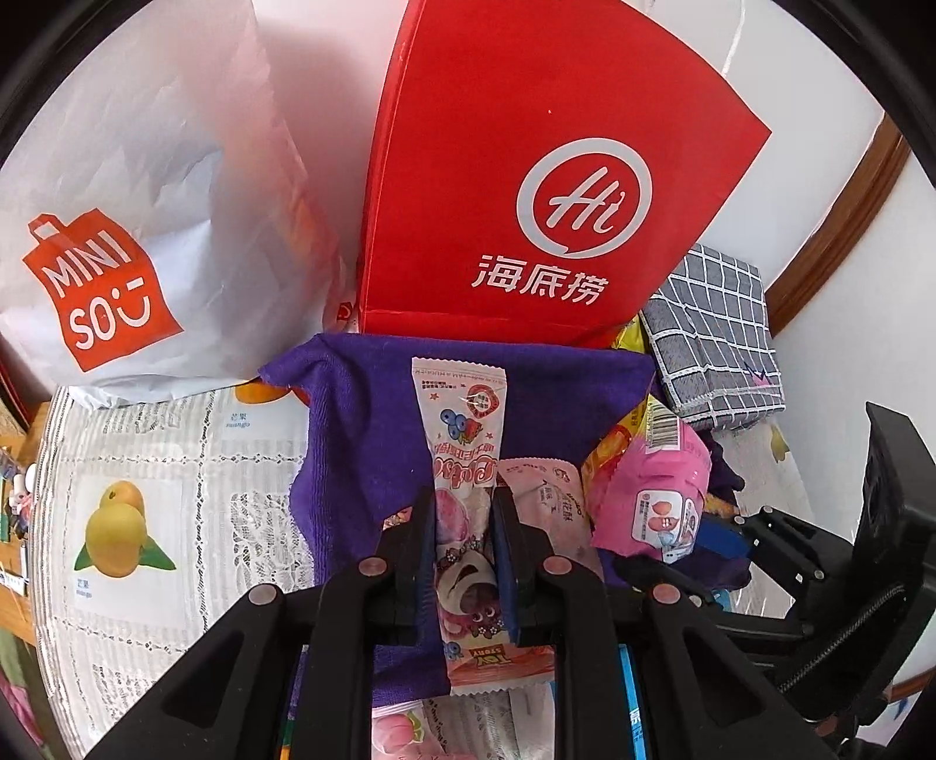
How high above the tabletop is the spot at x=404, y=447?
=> 0 centimetres
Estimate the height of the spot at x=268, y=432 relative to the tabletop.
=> 0 centimetres
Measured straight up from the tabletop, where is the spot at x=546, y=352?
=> 3 centimetres
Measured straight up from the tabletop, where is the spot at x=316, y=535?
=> 3 centimetres
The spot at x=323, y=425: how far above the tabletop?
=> 3 centimetres
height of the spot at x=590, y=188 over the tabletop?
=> 16 centimetres
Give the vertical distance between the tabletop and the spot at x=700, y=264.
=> 10 centimetres
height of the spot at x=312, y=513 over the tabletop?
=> 3 centimetres
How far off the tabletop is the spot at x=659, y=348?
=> 5 centimetres
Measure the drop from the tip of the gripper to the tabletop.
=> 9 centimetres
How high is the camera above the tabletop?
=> 21 centimetres
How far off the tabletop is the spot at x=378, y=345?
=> 3 centimetres
